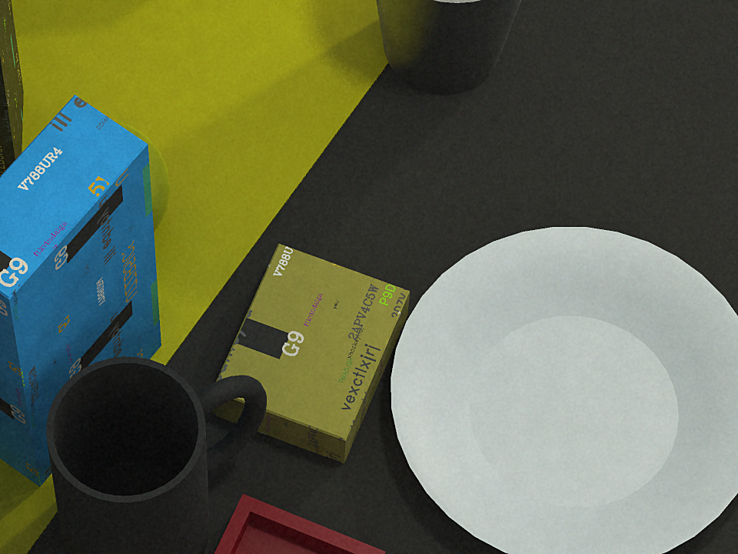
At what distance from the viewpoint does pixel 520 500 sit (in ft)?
4.655

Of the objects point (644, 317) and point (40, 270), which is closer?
point (40, 270)

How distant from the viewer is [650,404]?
4.741 feet

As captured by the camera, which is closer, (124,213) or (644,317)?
(124,213)

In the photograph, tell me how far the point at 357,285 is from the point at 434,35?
0.123 metres

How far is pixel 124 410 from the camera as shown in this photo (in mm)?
1371

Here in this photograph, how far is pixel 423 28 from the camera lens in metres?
1.452

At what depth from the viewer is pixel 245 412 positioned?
4.534 ft

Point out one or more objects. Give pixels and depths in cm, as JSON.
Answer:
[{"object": "plate", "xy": [572, 395], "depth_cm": 144.6}, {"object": "mug", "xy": [140, 452], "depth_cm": 141.3}]

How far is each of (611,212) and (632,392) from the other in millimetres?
97

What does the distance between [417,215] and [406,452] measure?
13.6 cm

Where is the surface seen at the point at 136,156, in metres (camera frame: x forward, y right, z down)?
(1.276, -0.096, -0.049)

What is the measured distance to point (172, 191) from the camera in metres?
1.490

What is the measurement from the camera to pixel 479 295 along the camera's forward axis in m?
1.455

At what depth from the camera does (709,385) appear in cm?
144.2

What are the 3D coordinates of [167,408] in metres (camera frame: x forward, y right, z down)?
(1.359, -0.088, 0.058)

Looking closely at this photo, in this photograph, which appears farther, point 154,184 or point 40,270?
point 154,184

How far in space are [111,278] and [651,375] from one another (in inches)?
10.72
